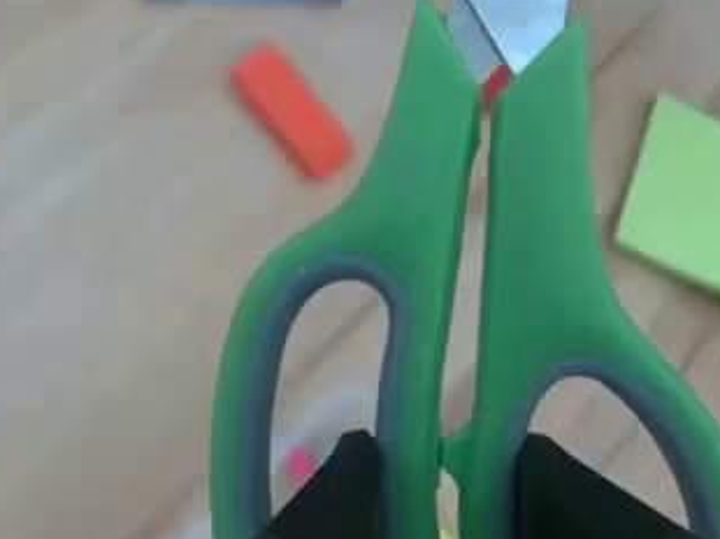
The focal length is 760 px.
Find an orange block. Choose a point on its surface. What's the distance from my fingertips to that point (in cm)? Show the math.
Where the fingertips would meet: at (453, 473), depth ≈ 11.0 cm
Orange block: at (277, 94), depth ≈ 27.0 cm
Ahead = object depth - fingertip depth = 27.0 - 11.0 = 16.0 cm
Right of the fingertips ≈ -4.8 cm
Down from the fingertips ≈ -10.8 cm
Distance = √(ahead² + right² + down²) = √(16.0² + (-4.8)² + (-10.8)²) = 19.9 cm
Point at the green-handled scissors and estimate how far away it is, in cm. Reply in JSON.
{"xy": [560, 333], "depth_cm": 9.1}
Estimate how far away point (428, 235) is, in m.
0.093
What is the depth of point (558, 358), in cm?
9.1
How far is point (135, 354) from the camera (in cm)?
24.9
